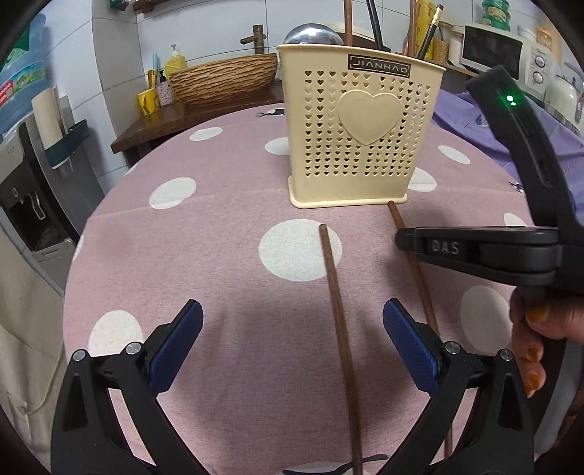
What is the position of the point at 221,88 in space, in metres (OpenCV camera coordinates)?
(-0.207, -0.432, 0.531)

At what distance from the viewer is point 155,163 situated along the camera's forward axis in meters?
0.330

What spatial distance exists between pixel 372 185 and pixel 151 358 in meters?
0.224

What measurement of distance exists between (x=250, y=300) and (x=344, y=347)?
76 millimetres

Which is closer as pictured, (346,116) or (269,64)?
(346,116)

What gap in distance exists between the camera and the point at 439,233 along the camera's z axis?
0.278 ft

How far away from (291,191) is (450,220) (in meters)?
0.187

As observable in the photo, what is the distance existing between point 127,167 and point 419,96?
0.865 metres

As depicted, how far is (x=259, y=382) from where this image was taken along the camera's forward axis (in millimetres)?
119

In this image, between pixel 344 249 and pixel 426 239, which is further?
pixel 344 249

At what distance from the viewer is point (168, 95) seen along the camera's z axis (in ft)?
2.253

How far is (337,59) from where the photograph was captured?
12.0cm

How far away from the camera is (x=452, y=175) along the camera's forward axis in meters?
0.275

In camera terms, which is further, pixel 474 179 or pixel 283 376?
pixel 474 179

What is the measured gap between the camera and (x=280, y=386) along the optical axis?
0.117m

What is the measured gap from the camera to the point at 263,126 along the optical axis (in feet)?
1.317

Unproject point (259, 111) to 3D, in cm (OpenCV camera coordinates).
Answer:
(-7.8, -30.0, 48.0)

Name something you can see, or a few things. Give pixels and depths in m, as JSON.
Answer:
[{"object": "dotted tablecloth", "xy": [219, 256], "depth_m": 0.189}]
